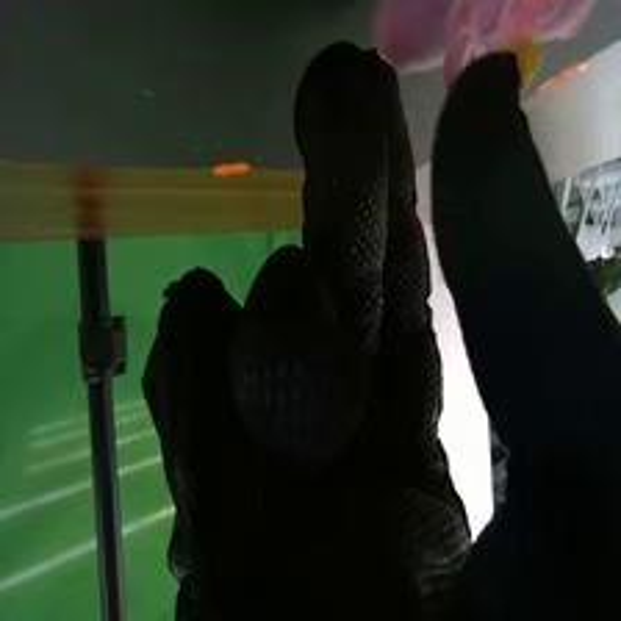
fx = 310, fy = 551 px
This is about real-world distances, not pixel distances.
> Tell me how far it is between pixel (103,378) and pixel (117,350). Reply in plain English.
Best guess: 1.8 centimeters.
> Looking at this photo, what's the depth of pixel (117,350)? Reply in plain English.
Its depth is about 28.8 centimeters.
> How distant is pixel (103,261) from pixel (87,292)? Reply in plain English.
Somewhere around 2.0 centimeters.
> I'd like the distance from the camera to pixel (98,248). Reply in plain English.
Looks like 28.2 centimeters.
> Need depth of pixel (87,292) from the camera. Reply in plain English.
It's roughly 28.1 centimeters from the lens.
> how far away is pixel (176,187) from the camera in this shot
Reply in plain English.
Roughly 20.7 centimeters from the viewpoint.
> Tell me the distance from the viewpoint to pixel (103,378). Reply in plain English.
It's about 28.3 centimeters away.
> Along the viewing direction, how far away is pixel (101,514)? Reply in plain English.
Close to 28.3 centimeters.
